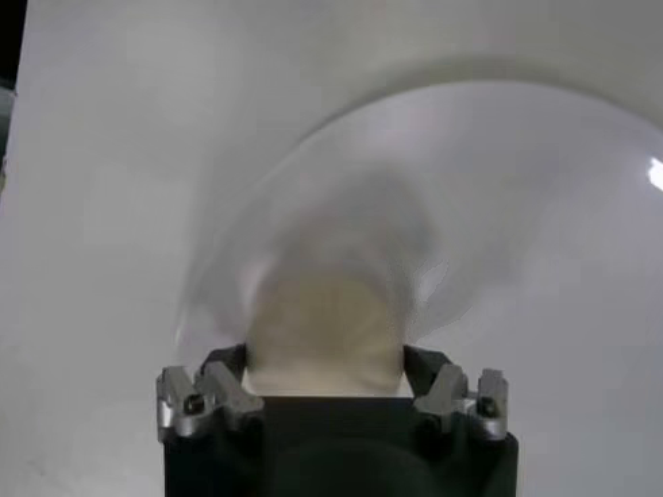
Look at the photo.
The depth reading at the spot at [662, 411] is 25 cm.
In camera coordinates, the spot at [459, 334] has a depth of 24 cm.
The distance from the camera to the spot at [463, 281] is 24 cm.
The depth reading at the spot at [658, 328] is 25 cm.
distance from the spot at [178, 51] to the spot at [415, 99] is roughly 13 cm
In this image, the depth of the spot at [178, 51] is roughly 24 cm.
